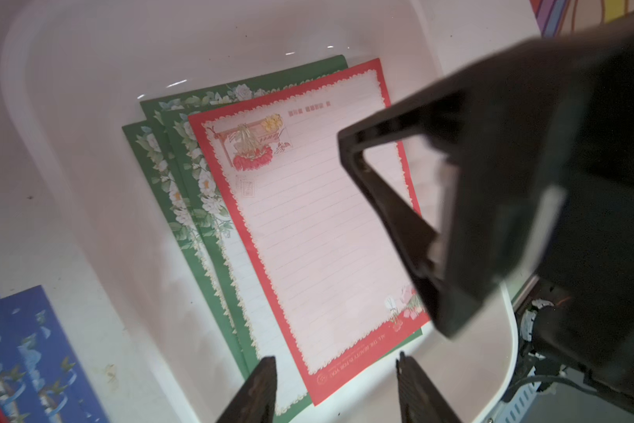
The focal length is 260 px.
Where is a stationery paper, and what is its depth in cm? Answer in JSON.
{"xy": [330, 284], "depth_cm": 24.1}
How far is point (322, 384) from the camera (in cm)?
23.9
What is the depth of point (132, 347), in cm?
18.7
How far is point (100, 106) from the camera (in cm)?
17.7
